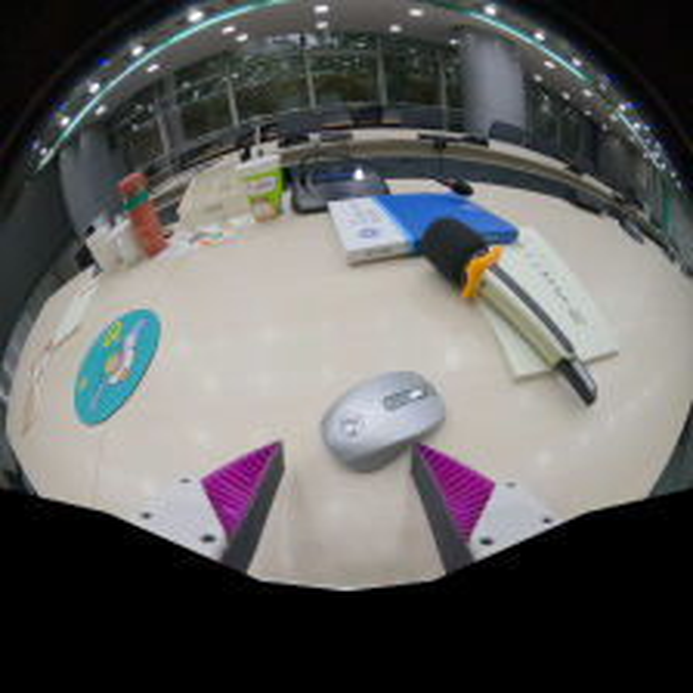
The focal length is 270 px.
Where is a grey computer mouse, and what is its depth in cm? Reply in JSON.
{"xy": [378, 416], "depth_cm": 18.7}
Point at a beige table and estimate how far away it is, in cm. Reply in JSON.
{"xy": [264, 341], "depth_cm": 28.6}
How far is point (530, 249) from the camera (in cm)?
35.2
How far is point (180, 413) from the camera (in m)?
0.235
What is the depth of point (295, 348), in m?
0.277
